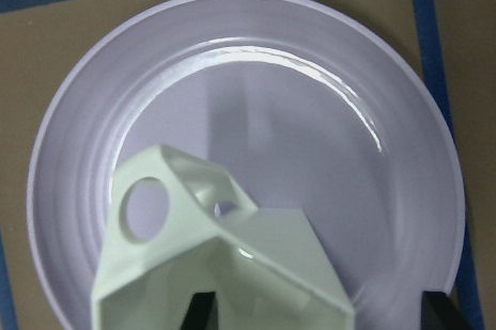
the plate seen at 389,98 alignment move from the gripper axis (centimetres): 3.4 to the right and 6.6 up
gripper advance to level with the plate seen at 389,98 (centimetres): 6.7
